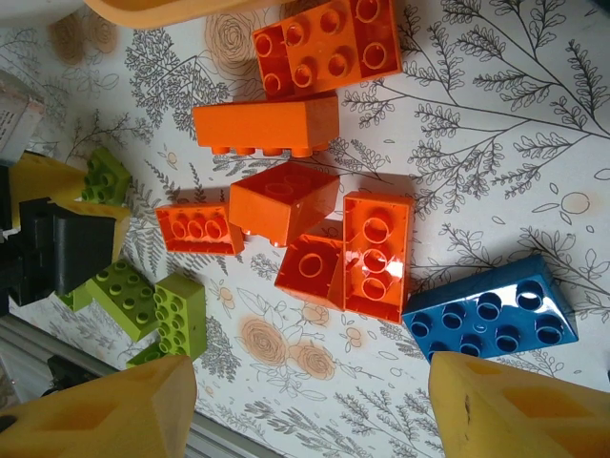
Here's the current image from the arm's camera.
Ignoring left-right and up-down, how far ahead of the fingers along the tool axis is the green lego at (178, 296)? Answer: Around 14.9 cm to go.
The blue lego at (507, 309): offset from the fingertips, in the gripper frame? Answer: Move 8.1 cm right, 2.2 cm down and 5.3 cm forward.
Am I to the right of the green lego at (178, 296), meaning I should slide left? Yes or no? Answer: Yes.
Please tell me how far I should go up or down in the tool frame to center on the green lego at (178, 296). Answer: Shift 8.3 cm down.
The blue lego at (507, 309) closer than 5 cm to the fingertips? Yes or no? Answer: No.
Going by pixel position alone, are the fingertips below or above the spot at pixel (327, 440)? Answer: In the frame, the fingertips are above the spot at pixel (327, 440).
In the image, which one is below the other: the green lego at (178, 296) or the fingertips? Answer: The fingertips appear below the green lego at (178, 296) in the image.
